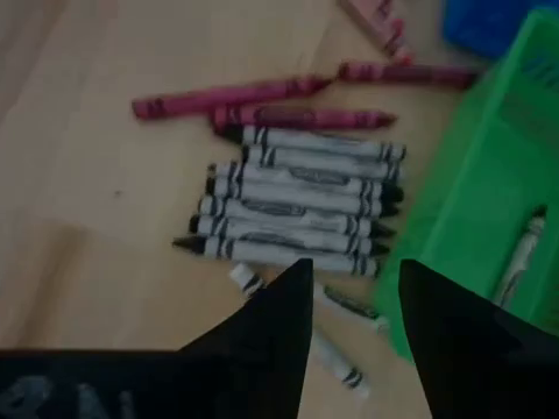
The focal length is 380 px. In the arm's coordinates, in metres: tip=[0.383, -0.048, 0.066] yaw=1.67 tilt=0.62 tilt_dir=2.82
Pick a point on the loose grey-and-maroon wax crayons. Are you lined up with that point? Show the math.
Loose grey-and-maroon wax crayons: at (301, 203)
Spot straight below the gripper: (307, 284)
Offset right in the picture ≈ -0.004 m
Offset up in the picture ≈ 0.036 m
Picture right, in the arm's axes = (cos(yaw), sin(yaw)) = (cos(1.67), sin(1.67)) = (-0.099, 0.995)
Picture up, in the arm's axes = (-sin(yaw), cos(yaw)) = (-0.995, -0.099)
Move = offset right × picture right + offset up × picture up = -0.004 × (-0.099, 0.995) + 0.036 × (-0.995, -0.099) = (-0.035, -0.008) m
New position = tip + move = (0.383, -0.048) + (-0.035, -0.008) = (0.348, -0.056) m
Length of the move = √((-0.035)² + (-0.008)²) = 0.036 m
Lined up (within 0.02 m)? 0.036 ≥ 0.02, so no
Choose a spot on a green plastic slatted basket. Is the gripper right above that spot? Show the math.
Green plastic slatted basket: at (556, 187)
Spot straight below the gripper: (307, 284)
Offset right in the picture ≈ 0.144 m
Offset up in the picture ≈ 0.054 m
Picture right, in the arm's axes = (cos(yaw), sin(yaw)) = (cos(1.67), sin(1.67)) = (-0.099, 0.995)
Picture up, in the arm's axes = (-sin(yaw), cos(yaw)) = (-0.995, -0.099)
Move = offset right × picture right + offset up × picture up = 0.144 × (-0.099, 0.995) + 0.054 × (-0.995, -0.099) = (-0.068, 0.138) m
New position = tip + move = (0.383, -0.048) + (-0.068, 0.138) = (0.315, 0.090) m
Length of the move = √((-0.068)² + 0.138²) = 0.154 m
Lined up (within 0.02 m)? 0.154 ≥ 0.02, so no
